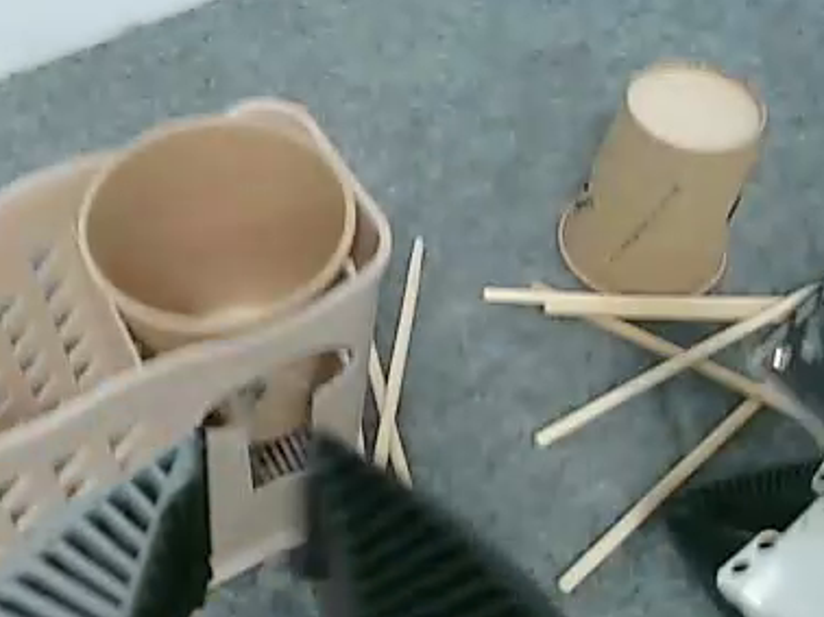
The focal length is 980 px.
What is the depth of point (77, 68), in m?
0.534
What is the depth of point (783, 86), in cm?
50.8
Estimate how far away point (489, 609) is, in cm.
9.3
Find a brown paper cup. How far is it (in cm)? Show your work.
Position in the image: (644, 227)
Edge pixels: (628, 290), (695, 66)
Size in the image = √((695 - 628)² + (290 - 66)²) = 234 px
Actual size ≈ 9.5 cm
Depth = focal length · actual size / size in the image = 980 · 9.5 / 234 = 39.8 cm
